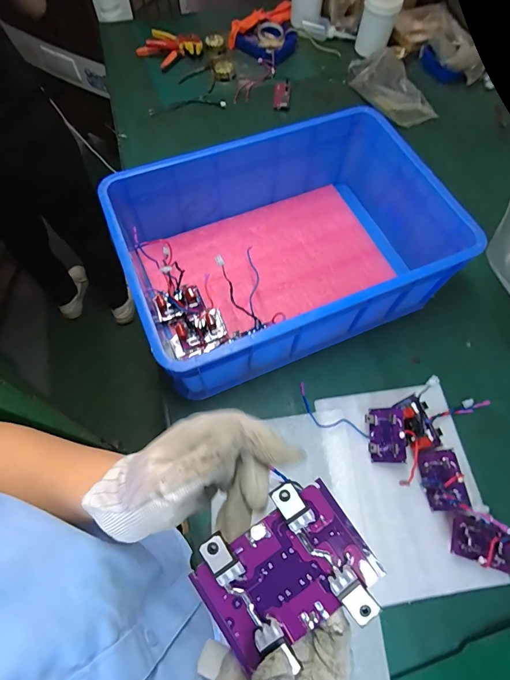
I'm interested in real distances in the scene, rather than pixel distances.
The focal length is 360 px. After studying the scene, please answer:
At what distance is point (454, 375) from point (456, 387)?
26mm

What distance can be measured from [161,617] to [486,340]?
814mm

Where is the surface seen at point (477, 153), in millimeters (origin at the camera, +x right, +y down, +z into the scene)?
(691, -576, 1102)

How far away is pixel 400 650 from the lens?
0.545 m

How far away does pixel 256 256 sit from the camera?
823 millimetres

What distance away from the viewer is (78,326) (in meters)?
1.579

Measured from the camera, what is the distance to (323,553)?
0.688ft

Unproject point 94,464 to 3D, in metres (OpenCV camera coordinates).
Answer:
(-0.133, 0.103, 0.295)

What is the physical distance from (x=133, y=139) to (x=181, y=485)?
1.131 m

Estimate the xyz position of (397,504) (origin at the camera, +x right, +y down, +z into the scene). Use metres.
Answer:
(0.248, 0.288, 0.621)

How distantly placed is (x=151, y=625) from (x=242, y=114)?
1.223m

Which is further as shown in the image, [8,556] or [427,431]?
[427,431]

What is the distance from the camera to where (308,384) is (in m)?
0.722

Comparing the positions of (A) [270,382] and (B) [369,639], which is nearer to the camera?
(B) [369,639]

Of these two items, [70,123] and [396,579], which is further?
[70,123]

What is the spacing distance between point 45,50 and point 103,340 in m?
1.252

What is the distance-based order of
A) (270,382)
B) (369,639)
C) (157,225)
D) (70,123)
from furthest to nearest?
(70,123)
(157,225)
(270,382)
(369,639)

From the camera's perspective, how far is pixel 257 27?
1.223m

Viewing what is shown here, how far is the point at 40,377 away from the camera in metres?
1.536

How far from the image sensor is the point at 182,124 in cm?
109.2

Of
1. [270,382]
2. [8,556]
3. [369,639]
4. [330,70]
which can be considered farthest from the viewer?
[330,70]

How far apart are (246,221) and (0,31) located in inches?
30.09

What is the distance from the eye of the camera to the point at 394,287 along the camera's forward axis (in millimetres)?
596
